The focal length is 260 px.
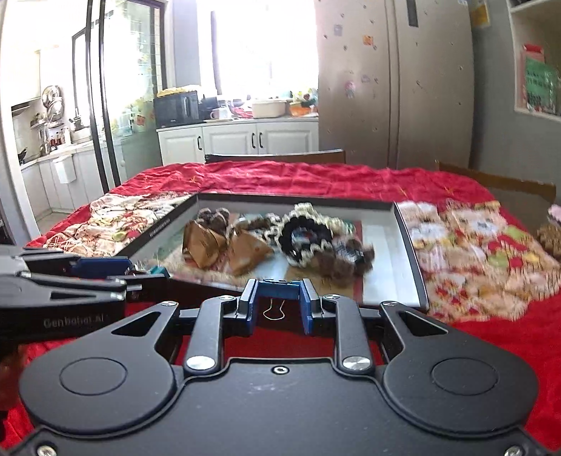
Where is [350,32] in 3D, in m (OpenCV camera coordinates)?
(0.362, -1.007, 1.066)

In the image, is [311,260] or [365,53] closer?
[311,260]

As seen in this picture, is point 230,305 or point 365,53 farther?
point 365,53

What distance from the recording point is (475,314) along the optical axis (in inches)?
7.88

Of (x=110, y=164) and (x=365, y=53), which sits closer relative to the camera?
(x=365, y=53)

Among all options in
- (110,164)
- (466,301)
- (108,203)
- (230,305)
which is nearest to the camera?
(230,305)

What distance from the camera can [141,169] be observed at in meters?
2.02

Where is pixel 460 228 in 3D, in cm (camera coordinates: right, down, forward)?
(28.0, 0.3, 34.7)

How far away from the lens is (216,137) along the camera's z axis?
1.88 meters

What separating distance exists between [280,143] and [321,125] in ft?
1.65

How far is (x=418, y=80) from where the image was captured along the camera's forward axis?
3.617ft

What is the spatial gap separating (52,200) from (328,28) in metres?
3.62

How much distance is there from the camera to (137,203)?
0.51 m

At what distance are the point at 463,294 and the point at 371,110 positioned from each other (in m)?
1.26

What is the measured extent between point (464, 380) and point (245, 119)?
195.5cm

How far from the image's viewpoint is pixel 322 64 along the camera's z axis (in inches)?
46.81

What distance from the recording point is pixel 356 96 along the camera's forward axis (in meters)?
1.23

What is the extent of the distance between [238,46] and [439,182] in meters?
2.19

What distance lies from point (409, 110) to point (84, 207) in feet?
4.75

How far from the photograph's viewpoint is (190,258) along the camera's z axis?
31.4 cm

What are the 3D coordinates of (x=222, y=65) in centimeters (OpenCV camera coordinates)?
(-52.8, -146.8, 205.2)

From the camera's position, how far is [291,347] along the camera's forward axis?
202mm

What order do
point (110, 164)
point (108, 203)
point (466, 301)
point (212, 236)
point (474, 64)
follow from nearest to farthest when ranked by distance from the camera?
1. point (466, 301)
2. point (212, 236)
3. point (108, 203)
4. point (474, 64)
5. point (110, 164)
